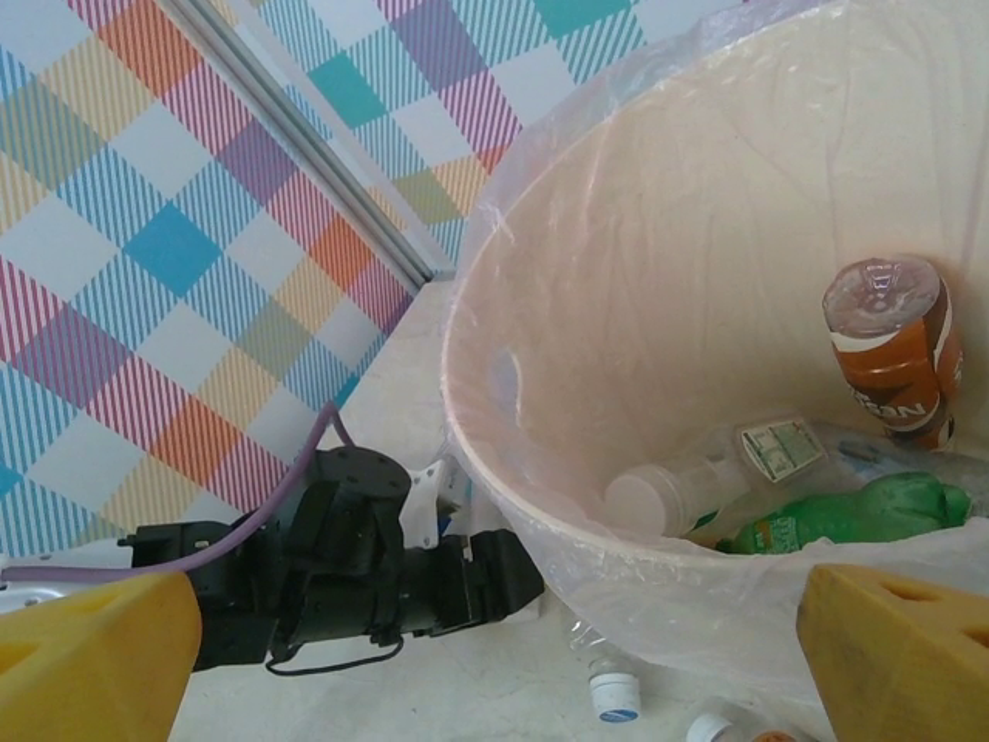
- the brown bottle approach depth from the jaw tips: 211 mm
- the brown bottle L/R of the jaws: Right
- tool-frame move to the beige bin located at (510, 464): 6 mm right, 44 mm down and 101 mm forward
